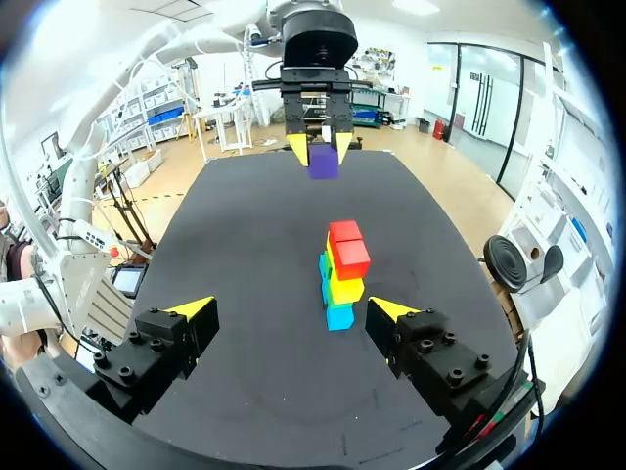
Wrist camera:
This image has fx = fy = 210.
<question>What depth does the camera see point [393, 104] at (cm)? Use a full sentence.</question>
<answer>From the lens, point [393, 104] is about 367.9 cm away.</answer>
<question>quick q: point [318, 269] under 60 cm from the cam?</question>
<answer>Yes</answer>
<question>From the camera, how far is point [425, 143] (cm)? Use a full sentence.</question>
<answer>In this image, the depth of point [425, 143] is roughly 314.0 cm.</answer>
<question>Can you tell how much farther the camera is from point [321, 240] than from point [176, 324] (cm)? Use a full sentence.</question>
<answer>The depth gap between point [176, 324] and the farther point [321, 240] is 31.8 cm.</answer>
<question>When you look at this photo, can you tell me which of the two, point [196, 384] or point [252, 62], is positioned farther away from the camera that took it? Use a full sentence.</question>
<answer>Ranking point [196, 384] and point [252, 62] by depth, the farther comes out as point [252, 62].</answer>
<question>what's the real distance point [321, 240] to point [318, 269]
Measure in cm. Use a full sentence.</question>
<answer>The 3D distance between point [321, 240] and point [318, 269] comes to 6.8 cm.</answer>
